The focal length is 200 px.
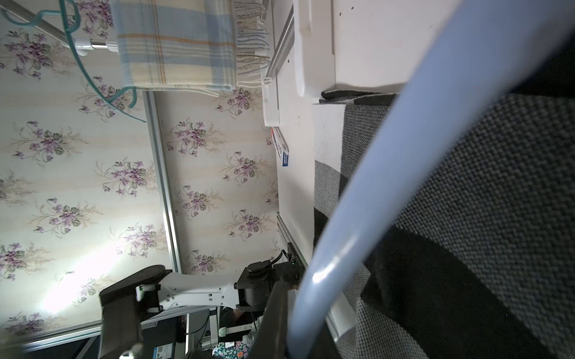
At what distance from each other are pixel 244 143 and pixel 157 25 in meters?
0.39

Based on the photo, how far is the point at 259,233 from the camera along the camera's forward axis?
2.663 ft

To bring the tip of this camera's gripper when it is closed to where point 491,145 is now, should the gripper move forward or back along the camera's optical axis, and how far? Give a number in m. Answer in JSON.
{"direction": "back", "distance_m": 0.024}

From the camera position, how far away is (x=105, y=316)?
1.229 feet

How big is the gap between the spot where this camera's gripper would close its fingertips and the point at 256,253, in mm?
775

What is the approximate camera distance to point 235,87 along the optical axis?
441 mm

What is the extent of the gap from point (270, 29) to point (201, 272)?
81.6 centimetres

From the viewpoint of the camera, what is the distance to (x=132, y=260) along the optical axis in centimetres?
70.7

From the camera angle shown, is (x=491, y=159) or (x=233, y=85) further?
(x=233, y=85)

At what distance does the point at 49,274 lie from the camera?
0.65 meters

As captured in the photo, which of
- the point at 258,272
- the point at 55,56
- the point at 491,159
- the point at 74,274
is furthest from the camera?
the point at 74,274

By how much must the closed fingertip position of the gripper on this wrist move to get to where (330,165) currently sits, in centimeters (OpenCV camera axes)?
(5.0, -6.6, 15.4)

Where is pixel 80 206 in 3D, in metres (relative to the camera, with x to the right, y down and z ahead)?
(-0.673, 0.085, 0.648)

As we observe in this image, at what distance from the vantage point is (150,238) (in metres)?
0.71

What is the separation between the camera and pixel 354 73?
212mm

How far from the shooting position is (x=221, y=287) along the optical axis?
464 mm

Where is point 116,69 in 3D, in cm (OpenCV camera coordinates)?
(-53.7, -31.5, 62.4)

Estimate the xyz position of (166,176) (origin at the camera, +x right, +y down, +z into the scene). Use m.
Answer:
(-0.409, -0.005, 0.668)

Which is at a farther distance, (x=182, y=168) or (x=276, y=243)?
(x=276, y=243)

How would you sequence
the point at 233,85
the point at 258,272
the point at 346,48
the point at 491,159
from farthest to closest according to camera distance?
the point at 258,272
the point at 233,85
the point at 346,48
the point at 491,159

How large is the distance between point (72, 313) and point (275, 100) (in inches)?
37.45

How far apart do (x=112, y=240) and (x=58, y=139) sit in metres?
0.33

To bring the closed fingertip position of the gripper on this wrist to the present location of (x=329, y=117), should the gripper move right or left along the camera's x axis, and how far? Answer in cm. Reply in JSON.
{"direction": "right", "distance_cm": 4.7}

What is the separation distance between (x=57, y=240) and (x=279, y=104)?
0.81 meters

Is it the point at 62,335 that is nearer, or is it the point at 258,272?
the point at 258,272

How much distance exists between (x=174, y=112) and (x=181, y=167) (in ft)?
0.57

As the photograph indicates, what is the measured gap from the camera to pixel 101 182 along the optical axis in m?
0.65
